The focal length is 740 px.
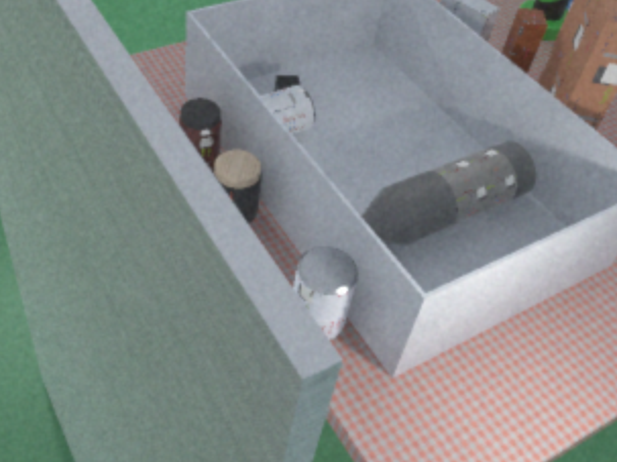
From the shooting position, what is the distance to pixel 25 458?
5.800 feet

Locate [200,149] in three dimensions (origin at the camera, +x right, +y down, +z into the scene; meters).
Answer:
(-0.158, -0.119, 1.067)

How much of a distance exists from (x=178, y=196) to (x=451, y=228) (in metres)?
0.799

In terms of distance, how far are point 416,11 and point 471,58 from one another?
14.6cm

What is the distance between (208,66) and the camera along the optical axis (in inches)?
43.93

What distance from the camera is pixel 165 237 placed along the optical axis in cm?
41.9

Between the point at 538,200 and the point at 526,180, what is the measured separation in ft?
0.265

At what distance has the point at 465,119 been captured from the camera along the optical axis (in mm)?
1264

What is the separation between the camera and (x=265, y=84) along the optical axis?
4.239 ft

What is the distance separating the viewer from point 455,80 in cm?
125.1

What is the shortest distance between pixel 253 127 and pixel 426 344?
0.383 metres

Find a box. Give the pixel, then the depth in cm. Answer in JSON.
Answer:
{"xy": [597, 39], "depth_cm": 102.8}

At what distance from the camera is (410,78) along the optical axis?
1352mm

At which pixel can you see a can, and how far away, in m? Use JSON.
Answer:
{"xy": [326, 285], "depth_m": 0.889}

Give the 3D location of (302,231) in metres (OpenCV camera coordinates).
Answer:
(-0.009, -0.001, 1.027)

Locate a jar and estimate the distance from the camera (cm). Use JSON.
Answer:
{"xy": [241, 180], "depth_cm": 100.2}

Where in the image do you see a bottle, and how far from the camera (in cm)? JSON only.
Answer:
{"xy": [451, 194], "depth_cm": 105.4}

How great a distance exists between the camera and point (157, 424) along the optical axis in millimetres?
637
